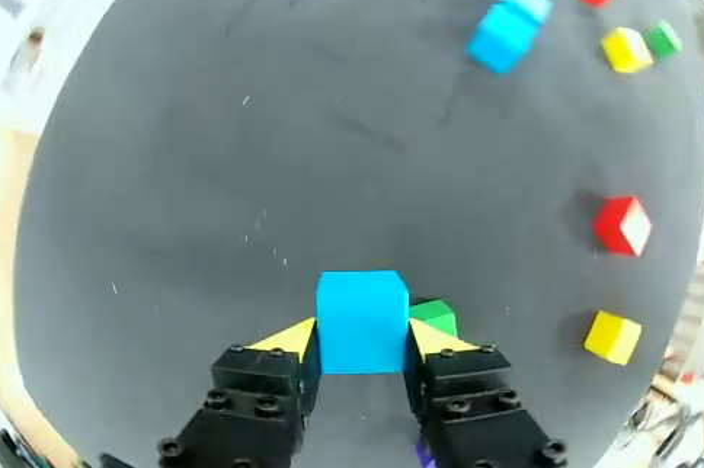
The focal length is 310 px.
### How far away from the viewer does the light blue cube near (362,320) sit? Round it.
4 inches

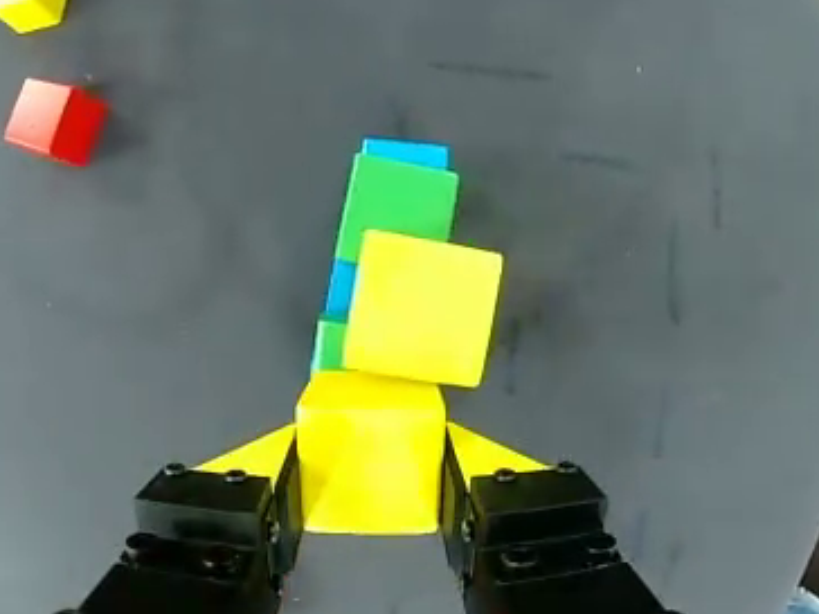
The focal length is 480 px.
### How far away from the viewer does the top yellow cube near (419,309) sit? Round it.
4 inches

